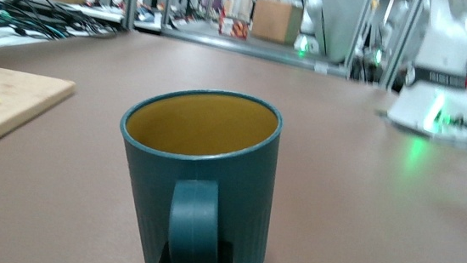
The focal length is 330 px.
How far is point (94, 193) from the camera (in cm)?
29.1
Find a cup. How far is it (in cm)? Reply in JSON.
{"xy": [201, 147], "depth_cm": 20.1}
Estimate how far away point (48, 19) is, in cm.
106.0
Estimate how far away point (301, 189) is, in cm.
37.7
